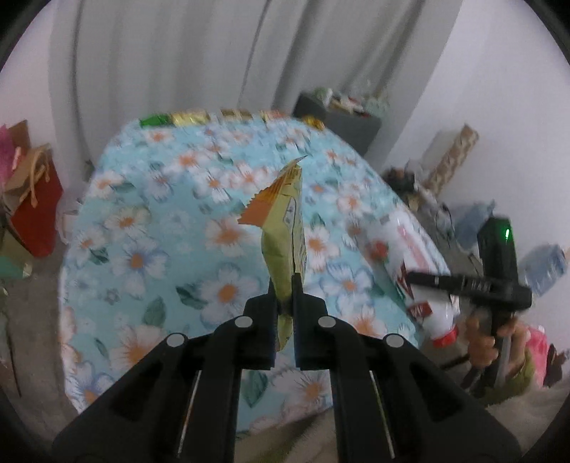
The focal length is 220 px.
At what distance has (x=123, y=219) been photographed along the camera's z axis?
0.22 meters

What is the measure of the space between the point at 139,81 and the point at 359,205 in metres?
1.07

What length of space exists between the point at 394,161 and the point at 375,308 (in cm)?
172.9

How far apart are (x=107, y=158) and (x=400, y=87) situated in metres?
1.79

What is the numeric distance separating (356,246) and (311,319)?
229mm

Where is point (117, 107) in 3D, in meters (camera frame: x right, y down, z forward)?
(-0.815, -0.574, 0.699)

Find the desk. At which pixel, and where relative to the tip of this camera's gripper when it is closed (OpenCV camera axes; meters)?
[143,249], offset (-0.156, -0.010, 0.070)

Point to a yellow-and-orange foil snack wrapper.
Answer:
(285, 227)

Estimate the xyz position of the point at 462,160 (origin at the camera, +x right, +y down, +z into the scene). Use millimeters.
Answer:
(1430, -538, 1299)

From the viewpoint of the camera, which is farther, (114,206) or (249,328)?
(114,206)

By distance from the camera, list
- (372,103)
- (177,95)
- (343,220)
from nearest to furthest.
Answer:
(343,220), (177,95), (372,103)

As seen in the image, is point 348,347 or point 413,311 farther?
point 413,311

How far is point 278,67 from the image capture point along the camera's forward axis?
3.087ft

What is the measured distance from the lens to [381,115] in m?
1.36

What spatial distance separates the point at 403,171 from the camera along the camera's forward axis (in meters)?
1.52

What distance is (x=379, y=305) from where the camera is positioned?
237 millimetres

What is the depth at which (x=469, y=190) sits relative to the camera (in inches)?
53.82

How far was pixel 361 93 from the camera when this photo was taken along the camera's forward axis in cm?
130.0

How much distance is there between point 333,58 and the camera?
1117 mm
